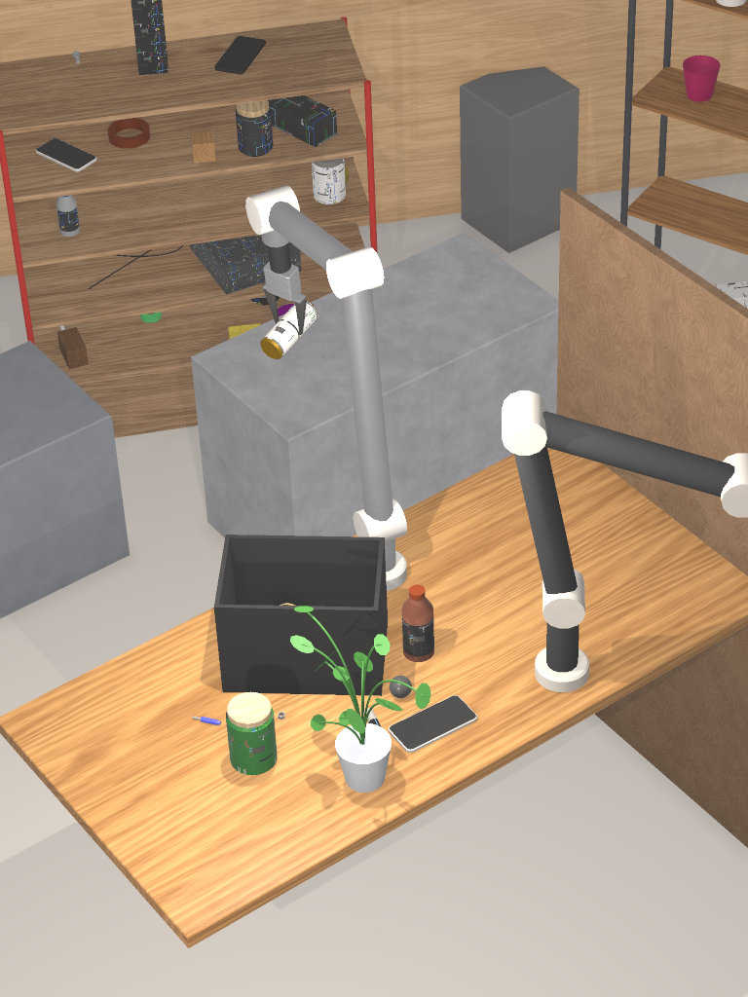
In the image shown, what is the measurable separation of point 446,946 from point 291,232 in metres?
1.544

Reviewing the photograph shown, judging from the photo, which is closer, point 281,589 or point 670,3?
point 281,589

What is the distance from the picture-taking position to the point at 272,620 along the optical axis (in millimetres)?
4582

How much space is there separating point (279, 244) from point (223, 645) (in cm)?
77.5

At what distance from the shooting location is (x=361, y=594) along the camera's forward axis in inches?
188.48

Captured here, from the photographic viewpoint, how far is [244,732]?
14.666 feet

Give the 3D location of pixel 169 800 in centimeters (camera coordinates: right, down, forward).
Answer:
(-36.7, 54.5, 450.9)

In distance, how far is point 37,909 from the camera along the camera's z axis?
5.282m

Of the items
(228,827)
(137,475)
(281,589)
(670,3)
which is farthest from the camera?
(137,475)

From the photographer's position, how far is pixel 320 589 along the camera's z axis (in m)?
4.786

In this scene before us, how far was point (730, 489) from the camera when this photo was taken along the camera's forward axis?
430.5cm

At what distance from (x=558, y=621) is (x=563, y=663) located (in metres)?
0.121

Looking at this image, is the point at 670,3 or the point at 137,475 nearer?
the point at 670,3

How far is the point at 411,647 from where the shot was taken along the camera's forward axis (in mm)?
4736

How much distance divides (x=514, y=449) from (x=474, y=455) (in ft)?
5.697

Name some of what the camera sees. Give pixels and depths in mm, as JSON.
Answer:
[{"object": "can", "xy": [286, 332], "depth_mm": 4948}, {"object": "ball", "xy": [398, 688], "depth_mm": 4657}]

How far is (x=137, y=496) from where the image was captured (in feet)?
20.629

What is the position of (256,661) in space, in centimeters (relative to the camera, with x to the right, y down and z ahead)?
(-21.8, 30.3, 465.3)
